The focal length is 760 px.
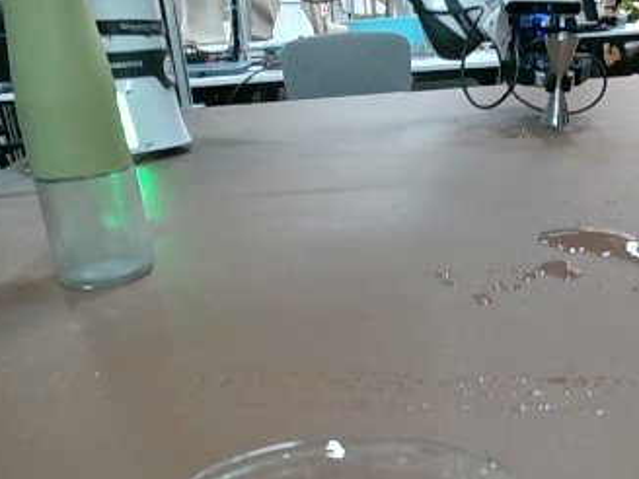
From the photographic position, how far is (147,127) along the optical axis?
1.134 m

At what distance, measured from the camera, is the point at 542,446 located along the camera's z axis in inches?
12.30

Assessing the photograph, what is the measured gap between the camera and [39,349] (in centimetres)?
49.3

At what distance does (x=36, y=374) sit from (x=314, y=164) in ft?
1.911

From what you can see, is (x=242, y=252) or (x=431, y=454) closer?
(x=431, y=454)

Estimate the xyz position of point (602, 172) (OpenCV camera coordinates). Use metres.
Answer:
(0.305, -0.073, 0.787)

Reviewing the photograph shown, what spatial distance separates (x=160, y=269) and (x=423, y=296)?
23.3 cm

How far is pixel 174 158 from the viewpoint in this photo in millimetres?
1149

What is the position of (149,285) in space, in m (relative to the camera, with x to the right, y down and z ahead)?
(-0.127, 0.035, 0.592)

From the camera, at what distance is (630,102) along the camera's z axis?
4.148 feet

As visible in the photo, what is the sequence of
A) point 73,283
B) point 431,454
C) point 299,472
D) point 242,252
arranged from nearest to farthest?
1. point 299,472
2. point 431,454
3. point 73,283
4. point 242,252

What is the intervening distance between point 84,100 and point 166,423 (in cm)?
27.7

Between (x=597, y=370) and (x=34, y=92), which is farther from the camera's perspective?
(x=34, y=92)

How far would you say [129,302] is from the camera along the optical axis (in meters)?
0.558

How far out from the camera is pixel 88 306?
55.9 centimetres

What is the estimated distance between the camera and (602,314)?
43.6cm

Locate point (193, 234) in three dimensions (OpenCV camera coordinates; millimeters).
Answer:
(-113, -4, 718)

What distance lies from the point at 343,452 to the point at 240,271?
0.261m

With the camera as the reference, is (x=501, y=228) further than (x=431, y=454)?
Yes

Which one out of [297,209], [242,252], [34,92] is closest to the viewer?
[34,92]

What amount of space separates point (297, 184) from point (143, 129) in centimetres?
34.2

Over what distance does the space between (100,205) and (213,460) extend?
0.297m

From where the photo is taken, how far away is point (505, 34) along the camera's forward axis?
1065 millimetres
